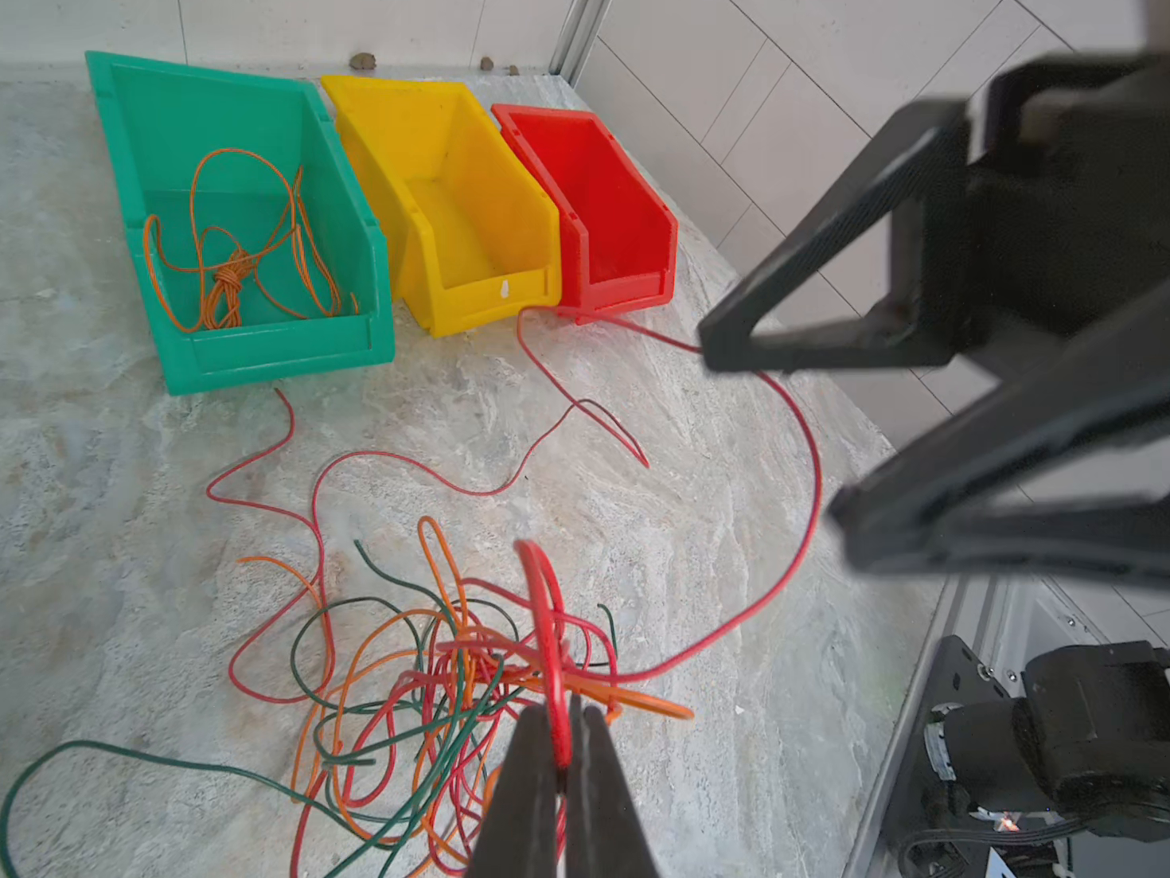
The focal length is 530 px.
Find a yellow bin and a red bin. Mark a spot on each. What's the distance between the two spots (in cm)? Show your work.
Yellow bin: at (458, 203), depth ≈ 46.8 cm
Red bin: at (618, 219), depth ≈ 50.1 cm
Offset across the image ≈ 14.3 cm
Depth offset = 50.1 − 46.8 = 3.3 cm
Distance = √(offset across the image² + depth offset²) = √(14.3² + 3.3²) = 14.7 cm
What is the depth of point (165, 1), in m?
0.407
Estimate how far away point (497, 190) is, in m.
0.429
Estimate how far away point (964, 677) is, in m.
0.433
